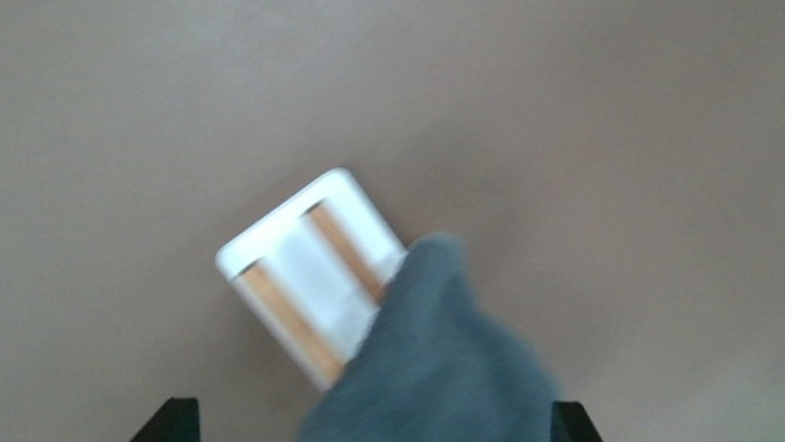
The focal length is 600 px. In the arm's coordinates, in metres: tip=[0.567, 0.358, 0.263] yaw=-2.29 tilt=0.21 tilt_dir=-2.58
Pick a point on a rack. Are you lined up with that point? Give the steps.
Rack: pixel (304, 240)
Where the gripper would land: (326, 221)
Offset right in the image ≈ -0.015 m
Offset up in the image ≈ -0.012 m
Image right, in the arm's axes = (cos(yaw), sin(yaw)) = (cos(-2.29), sin(-2.29)) = (-0.659, -0.752)
Image up, in the arm's axes = (-sin(yaw), cos(yaw)) = (0.752, -0.659)
Move = offset right × image right + offset up × image up = -0.015 × (-0.659, -0.752) + (-0.012) × (0.752, -0.659) = (0.001, 0.019) m
Goal = tip + move = (0.567, 0.358) + (0.001, 0.019) = (0.568, 0.377) m
Distance to move = √(0.001² + 0.019²) = 0.019 m
Lined up (within 0.02 m)? 0.019 < 0.02, so yes
